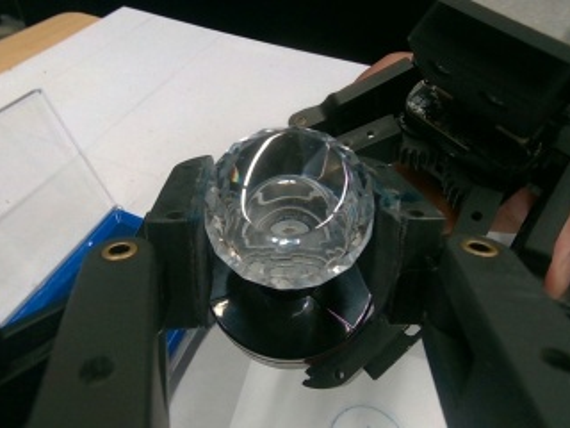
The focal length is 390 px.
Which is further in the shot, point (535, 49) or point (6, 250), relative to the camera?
point (6, 250)

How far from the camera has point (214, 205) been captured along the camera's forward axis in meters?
0.092

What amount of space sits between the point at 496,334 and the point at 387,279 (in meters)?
0.032

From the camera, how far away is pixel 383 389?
0.672 feet

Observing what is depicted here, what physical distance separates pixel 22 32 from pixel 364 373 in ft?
1.810

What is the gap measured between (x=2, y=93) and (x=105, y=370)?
1.320 feet

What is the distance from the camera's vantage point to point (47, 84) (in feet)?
1.190

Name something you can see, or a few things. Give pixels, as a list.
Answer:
- faceted crystal ball (289, 209)

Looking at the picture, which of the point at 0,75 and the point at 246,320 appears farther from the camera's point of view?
the point at 0,75

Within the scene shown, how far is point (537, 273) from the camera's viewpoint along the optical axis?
12.0cm

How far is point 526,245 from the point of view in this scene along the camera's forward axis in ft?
0.389

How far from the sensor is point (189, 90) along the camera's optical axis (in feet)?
1.269

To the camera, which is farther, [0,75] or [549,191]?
[0,75]

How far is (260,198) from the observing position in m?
0.098

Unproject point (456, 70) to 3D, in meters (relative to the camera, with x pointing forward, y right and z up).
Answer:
(0.111, 0.048, 0.040)

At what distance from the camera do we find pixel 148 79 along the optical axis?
391mm

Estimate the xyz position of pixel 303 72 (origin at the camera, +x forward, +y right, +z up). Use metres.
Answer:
(0.445, 0.021, 0.163)

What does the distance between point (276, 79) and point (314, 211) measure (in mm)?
360
